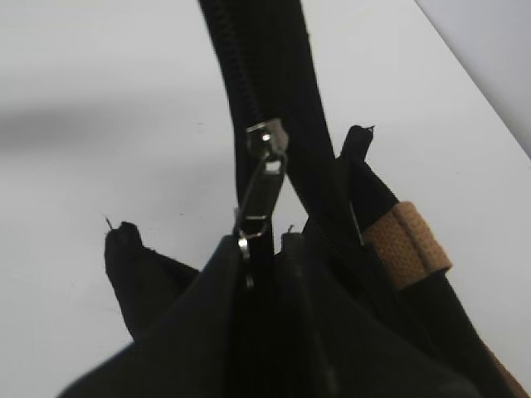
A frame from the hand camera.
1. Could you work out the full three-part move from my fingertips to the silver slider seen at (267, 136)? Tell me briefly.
Move the gripper 0.1 centimeters to the right, 4.4 centimeters up and 0.7 centimeters back.
